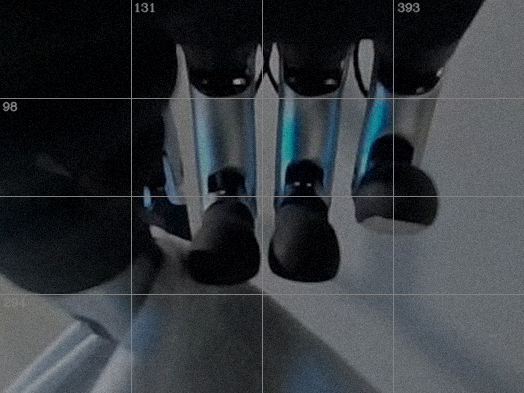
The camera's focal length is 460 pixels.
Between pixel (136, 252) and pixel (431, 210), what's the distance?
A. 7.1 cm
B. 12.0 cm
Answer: A. 7.1 cm
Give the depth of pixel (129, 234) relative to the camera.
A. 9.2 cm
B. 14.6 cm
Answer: A. 9.2 cm
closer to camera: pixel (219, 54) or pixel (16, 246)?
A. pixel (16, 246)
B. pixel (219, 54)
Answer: A. pixel (16, 246)
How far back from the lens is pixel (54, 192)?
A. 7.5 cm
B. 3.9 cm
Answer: A. 7.5 cm
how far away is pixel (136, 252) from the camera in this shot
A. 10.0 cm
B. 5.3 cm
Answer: A. 10.0 cm
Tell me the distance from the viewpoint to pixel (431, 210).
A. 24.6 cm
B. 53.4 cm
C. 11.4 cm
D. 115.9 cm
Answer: C. 11.4 cm
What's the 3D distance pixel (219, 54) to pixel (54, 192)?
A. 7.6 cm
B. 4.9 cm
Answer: B. 4.9 cm
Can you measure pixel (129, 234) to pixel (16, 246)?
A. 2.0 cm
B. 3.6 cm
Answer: A. 2.0 cm
